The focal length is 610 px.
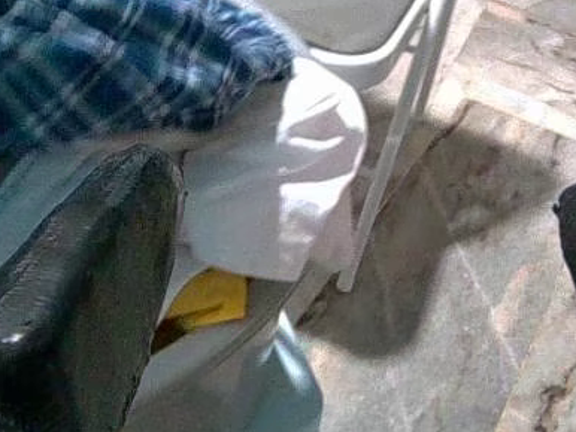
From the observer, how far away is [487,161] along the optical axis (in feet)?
3.718

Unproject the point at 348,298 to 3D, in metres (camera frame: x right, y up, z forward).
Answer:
(0.095, -0.128, 0.947)

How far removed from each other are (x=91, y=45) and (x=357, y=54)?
46.6 cm

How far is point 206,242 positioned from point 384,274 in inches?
30.08

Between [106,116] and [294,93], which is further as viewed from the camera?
[294,93]

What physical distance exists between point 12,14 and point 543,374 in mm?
877

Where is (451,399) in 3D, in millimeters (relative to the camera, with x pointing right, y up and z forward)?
(232, -260, 859)

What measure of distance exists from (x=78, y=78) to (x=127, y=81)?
1.7 cm

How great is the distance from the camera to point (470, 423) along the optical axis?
2.758ft

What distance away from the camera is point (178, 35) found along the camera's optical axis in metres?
0.237

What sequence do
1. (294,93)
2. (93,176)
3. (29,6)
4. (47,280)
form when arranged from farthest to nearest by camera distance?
(294,93) → (29,6) → (93,176) → (47,280)

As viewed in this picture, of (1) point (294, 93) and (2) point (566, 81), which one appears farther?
(2) point (566, 81)

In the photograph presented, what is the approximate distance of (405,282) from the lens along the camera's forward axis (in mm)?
968

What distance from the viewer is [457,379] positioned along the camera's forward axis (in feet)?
2.878

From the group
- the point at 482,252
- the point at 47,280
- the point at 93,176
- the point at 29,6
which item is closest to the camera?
the point at 47,280

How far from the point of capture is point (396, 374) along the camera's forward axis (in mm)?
878

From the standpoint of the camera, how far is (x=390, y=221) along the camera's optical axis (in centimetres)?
103.8

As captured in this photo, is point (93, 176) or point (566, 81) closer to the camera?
point (93, 176)

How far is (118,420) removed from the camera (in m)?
0.083

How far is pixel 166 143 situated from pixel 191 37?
0.142ft

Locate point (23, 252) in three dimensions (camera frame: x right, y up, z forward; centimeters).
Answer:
(-2.9, -0.4, 6.9)

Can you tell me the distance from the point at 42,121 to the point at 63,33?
3.3cm

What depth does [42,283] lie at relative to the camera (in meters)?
0.065
